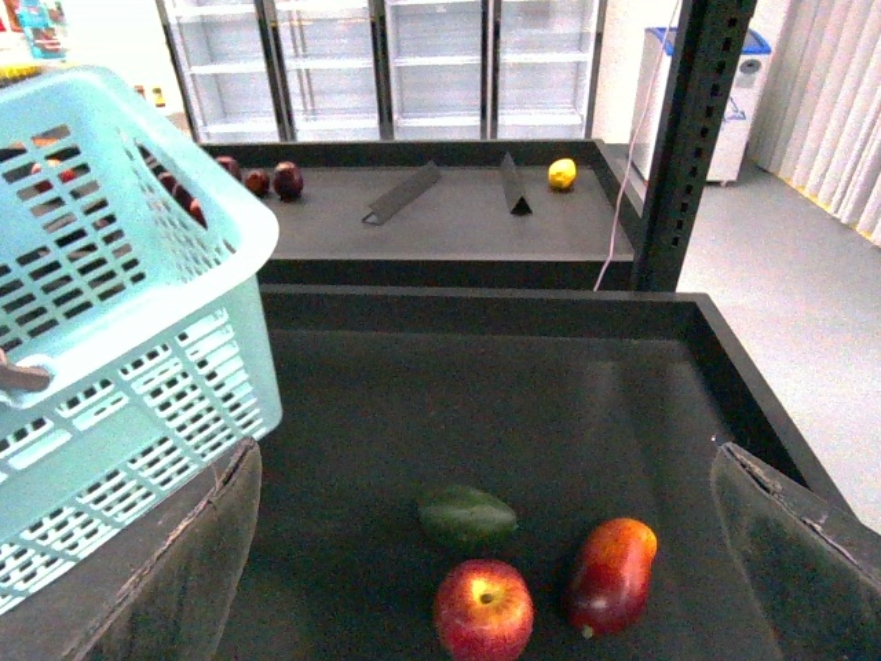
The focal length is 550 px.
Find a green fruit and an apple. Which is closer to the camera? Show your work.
Green fruit: at (463, 517), depth ≈ 51.7 cm
Apple: at (485, 612), depth ≈ 43.0 cm
Compare the depths: 43.0 < 51.7
Closer to the camera: apple
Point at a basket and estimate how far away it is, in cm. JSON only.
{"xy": [130, 299], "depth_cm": 49.6}
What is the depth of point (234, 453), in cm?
9.1
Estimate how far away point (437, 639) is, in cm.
45.4
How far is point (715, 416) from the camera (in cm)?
69.4
